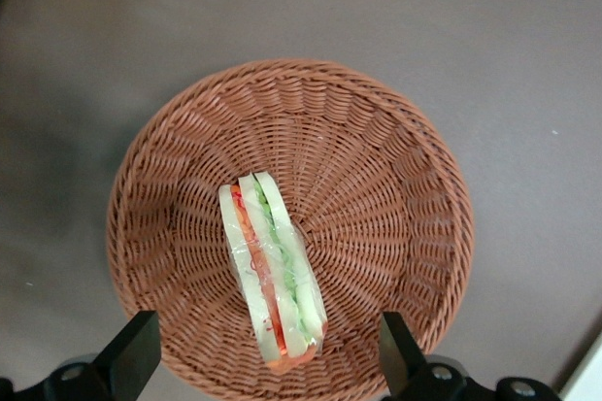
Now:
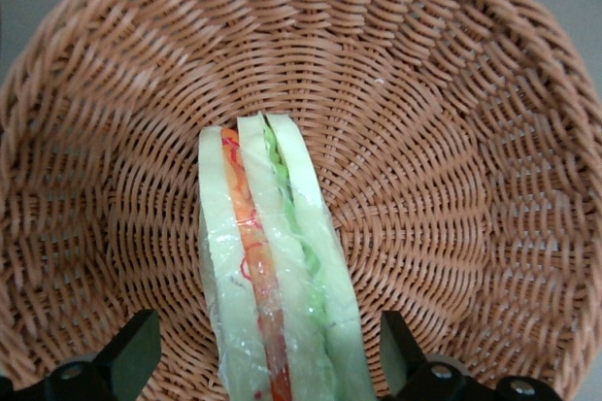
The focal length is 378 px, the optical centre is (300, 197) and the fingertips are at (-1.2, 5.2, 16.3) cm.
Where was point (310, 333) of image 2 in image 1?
[285, 291]
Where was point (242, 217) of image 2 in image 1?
[248, 239]
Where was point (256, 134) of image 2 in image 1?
[250, 188]
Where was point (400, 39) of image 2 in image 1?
[328, 112]
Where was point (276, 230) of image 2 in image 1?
[266, 243]
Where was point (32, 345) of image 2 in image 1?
[136, 296]
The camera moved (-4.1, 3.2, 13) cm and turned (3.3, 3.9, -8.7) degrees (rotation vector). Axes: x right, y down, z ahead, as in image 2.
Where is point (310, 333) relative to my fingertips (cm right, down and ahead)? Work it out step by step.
Match in image 1: (285, 291)
Lens distortion: small
Without the rotation = (285, 291) rotated by (-3.3, -3.9, 8.7) degrees = (243, 310)
Shift in x = 243 − 310 = -67 px
Pixels from centre = 243 − 300 = -57 px
Depth = (focal length × move right − pixels from centre × move ahead) / shift = (378 × (-4.1) − (-57) × 13) / (-67) = (-1549.8 − (-741)) / (-67) = -808.8 / (-67) = 12.1 cm
Right of the camera = (x − centre x) × depth / focal length = (310 − 300) × 12.1 / 378 = 0.3 cm
Down from the camera = (y − centre y) × depth / focal length = (333 − 197) × 12.1 / 378 = 4.4 cm
From the fingertips = (right, down, depth) − fingertips = (0.3, 4.4, 12.1) − (-1.2, 5.2, 16.3) = (1.5, -0.8, -4.2) cm
Between the fingers? maybe
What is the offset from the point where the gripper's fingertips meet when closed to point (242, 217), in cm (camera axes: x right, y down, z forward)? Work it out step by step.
Match in image 1: (248, 239)
Lens distortion: small
Without the rotation = (248, 239) rotated by (-3.3, -3.9, 8.7) degrees = (214, 251)
Shift in y = 251 − 217 = 34 px
Pixels from centre = 251 − 197 = 54 px
Depth = (focal length × move down − pixels from centre × move ahead) / shift = (378 × 3.2 − 54 × 13) / 34 = (1209.6 − 702) / 34 = 507.6 / 34 = 14.9 cm
Right of the camera = (x − centre x) × depth / focal length = (242 − 300) × 14.9 / 378 = -2.3 cm
Down from the camera = (y − centre y) × depth / focal length = (217 − 197) × 14.9 / 378 = 0.8 cm
From the fingertips = (right, down, depth) − fingertips = (-2.3, 0.8, 14.9) − (-1.2, 5.2, 16.3) = (-1.1, -4.4, -1.4) cm
Between the fingers? no
